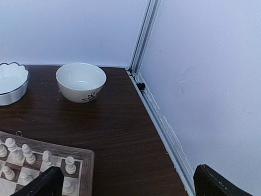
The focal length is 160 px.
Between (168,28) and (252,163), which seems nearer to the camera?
(252,163)

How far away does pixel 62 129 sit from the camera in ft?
0.997

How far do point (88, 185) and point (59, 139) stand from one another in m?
0.116

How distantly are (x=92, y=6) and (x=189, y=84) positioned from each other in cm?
35.3

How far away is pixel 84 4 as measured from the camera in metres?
0.407

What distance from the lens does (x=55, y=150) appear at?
0.240 meters

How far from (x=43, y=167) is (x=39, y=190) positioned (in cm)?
17.4

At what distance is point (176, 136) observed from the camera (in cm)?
39.3

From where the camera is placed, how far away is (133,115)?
391mm

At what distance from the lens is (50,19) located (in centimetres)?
40.1

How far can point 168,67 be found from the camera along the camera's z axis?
1.411ft

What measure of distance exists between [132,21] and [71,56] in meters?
0.235

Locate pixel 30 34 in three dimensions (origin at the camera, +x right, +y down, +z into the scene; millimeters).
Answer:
(-309, -194, 403)

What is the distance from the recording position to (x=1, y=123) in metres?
0.259

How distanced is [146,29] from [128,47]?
0.297 feet

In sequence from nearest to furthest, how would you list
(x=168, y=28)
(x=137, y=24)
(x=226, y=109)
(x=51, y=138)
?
(x=226, y=109), (x=51, y=138), (x=168, y=28), (x=137, y=24)

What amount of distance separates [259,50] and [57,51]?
1.744 feet

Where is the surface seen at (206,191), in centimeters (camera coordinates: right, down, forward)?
(4.8, 5.9, 8.2)

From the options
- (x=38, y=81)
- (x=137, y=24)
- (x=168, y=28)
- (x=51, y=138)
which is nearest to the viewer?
(x=51, y=138)

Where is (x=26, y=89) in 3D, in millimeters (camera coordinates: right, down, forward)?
(-254, -20, 335)

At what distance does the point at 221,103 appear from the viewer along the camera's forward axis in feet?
0.882

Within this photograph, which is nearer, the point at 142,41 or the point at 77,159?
the point at 77,159

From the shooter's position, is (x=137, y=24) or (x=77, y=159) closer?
(x=77, y=159)
